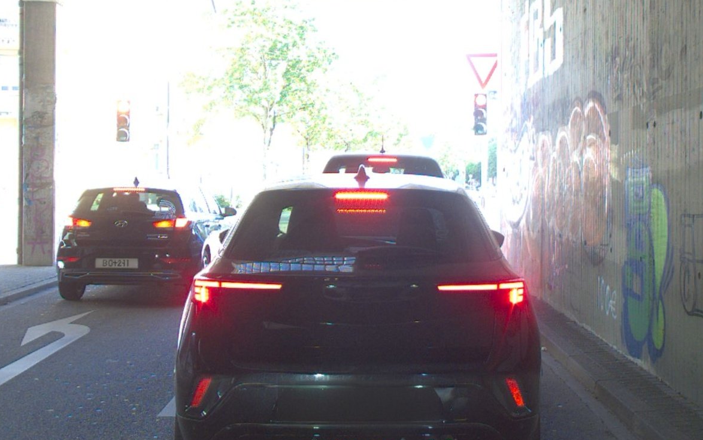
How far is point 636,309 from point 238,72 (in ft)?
158

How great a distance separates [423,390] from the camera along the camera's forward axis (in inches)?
162

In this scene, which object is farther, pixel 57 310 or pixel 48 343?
pixel 57 310

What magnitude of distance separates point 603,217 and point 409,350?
510 centimetres

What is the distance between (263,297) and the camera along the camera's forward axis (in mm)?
4473

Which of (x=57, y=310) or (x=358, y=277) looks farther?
(x=57, y=310)

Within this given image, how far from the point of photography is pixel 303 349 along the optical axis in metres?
4.39

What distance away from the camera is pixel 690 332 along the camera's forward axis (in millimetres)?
6536

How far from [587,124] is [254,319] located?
6016 mm

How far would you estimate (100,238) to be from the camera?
11.7 meters

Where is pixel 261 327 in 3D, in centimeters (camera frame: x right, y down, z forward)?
(-40, 46, 440)

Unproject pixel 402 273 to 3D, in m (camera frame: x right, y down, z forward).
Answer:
(0.23, 0.23, 4.36)

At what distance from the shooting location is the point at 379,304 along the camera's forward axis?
14.2ft

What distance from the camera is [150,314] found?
11.2 metres

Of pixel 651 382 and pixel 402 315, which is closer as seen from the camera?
pixel 402 315

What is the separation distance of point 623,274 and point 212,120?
50333 mm

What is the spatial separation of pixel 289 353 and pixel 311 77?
172 ft

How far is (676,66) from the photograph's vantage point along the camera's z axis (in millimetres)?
6787

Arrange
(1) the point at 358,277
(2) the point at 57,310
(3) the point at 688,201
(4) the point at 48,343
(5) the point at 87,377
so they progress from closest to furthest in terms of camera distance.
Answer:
(1) the point at 358,277 < (3) the point at 688,201 < (5) the point at 87,377 < (4) the point at 48,343 < (2) the point at 57,310

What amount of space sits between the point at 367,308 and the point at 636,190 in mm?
4301

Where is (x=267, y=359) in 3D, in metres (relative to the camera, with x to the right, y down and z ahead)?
(-0.37, 0.58, 4.31)

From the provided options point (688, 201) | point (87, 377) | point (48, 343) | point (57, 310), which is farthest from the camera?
point (57, 310)

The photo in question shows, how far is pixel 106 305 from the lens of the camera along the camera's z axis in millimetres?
11809
